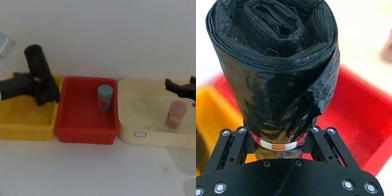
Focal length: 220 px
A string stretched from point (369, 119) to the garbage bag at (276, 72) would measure 12.8 inches.
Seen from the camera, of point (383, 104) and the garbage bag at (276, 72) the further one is point (383, 104).
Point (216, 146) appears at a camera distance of 5.5 inches.
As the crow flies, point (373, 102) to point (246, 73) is 11.9 inches.
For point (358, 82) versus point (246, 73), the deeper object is point (358, 82).
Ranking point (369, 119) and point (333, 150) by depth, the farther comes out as point (369, 119).
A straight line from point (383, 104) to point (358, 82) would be 2.0 inches long.
